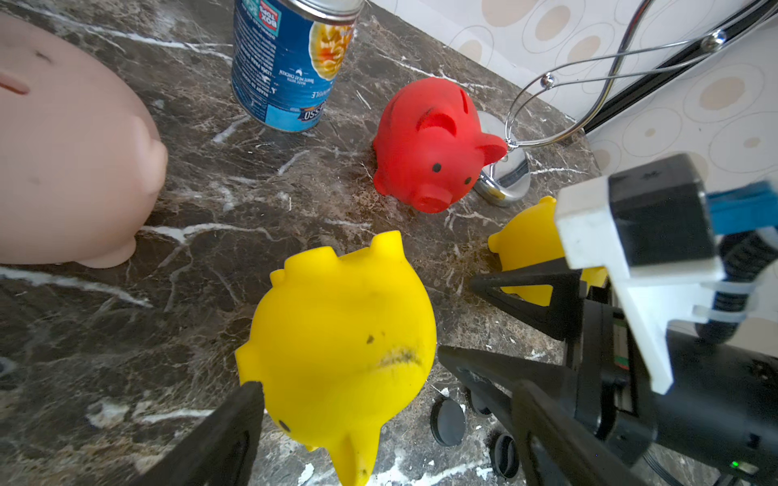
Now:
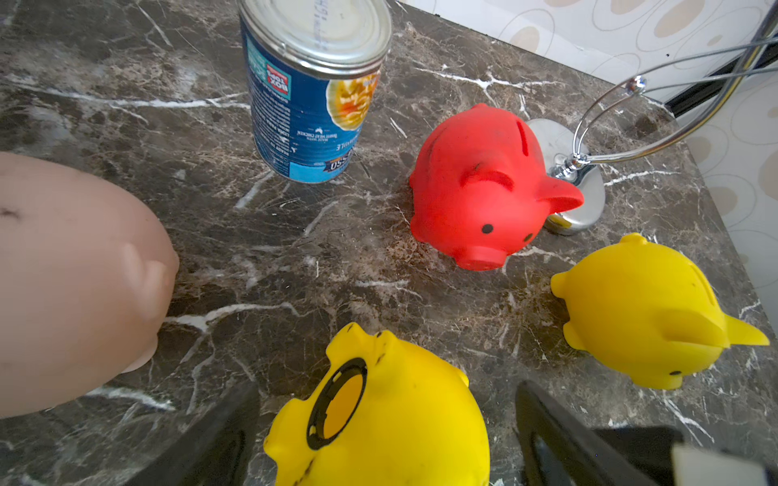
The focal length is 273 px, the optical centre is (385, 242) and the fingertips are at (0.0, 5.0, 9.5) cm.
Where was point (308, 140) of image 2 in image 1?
[288, 81]
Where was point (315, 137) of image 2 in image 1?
[295, 79]
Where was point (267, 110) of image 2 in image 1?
[253, 47]
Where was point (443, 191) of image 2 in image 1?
[401, 138]
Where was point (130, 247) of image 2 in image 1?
[140, 120]
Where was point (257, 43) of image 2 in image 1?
out of view
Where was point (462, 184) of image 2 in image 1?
[417, 129]
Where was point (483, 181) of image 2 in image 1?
[433, 126]
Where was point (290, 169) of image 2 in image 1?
[267, 113]
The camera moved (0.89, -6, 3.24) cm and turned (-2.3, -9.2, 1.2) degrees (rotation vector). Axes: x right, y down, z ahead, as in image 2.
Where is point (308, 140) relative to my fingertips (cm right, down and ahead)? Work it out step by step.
Same point in image 1: (288, 81)
Lens distortion: small, but non-square pixels can throw off triangulation
Depth: about 18.5 cm
Right of the camera: about -5.2 cm
Down from the camera: about -6.5 cm
From the fingertips = (right, down, depth) - fingertips = (-5.2, -6.5, 18.5) - (0.0, 5.0, 9.5) = (-5.2, -11.5, 9.0) cm
Would closing now pinch that exact spot? no
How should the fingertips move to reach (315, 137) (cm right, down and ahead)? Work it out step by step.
Same point in image 1: (295, 79)
Lens distortion: small, but non-square pixels can throw off triangulation
Depth: about 18.3 cm
Right of the camera: about -4.7 cm
Down from the camera: about -6.6 cm
From the fingertips = (right, down, depth) - fingertips = (-4.7, -6.6, 18.3) - (0.0, 5.0, 9.5) = (-4.7, -11.6, 8.8) cm
Would closing now pinch that exact spot? no
